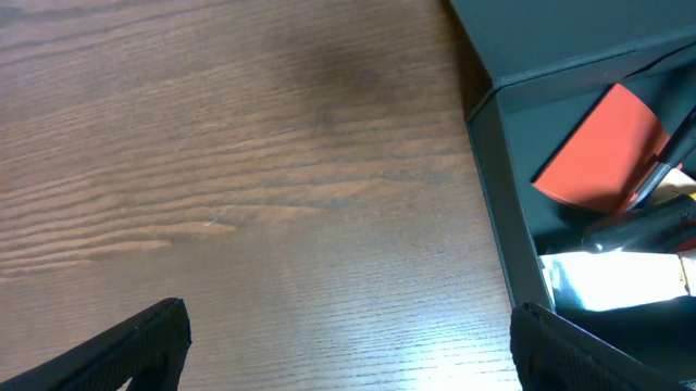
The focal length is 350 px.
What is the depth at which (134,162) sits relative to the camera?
308 millimetres

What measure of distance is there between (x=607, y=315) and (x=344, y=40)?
0.292m

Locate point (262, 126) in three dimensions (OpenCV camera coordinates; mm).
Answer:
(-74, -58, 296)

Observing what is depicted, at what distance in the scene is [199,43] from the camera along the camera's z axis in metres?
0.305

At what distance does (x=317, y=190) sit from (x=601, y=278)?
214 mm

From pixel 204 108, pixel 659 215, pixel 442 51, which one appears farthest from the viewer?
pixel 204 108

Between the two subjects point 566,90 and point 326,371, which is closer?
point 566,90

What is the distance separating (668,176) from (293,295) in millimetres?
287

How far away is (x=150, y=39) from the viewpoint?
310 mm

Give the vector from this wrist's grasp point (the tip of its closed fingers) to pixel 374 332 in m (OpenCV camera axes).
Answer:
(0.019, 0.075, 0.185)

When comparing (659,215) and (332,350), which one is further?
(332,350)

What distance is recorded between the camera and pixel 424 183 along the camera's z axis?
0.919 ft

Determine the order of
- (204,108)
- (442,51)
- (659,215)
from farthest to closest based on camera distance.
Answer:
(204,108)
(442,51)
(659,215)

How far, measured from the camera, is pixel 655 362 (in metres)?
0.204

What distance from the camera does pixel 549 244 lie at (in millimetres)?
266

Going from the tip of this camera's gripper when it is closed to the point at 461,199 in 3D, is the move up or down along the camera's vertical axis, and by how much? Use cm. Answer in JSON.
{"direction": "up", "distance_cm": 3.1}

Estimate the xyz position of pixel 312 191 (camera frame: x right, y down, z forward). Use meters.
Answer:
(-0.032, -0.003, 0.289)

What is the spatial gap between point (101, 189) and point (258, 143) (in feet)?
0.489

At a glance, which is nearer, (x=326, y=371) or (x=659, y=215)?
(x=659, y=215)

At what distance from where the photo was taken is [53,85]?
1.047ft

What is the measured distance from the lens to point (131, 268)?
0.999 ft

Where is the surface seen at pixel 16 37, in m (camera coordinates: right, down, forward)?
(-0.310, -0.147, 0.325)

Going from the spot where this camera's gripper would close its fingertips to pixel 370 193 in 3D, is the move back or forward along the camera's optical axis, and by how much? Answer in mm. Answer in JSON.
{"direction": "forward", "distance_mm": 189}

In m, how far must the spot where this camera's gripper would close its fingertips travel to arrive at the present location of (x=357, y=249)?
0.189

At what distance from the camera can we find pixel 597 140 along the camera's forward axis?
25.5cm

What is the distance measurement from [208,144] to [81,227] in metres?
0.139

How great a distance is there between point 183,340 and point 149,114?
275mm
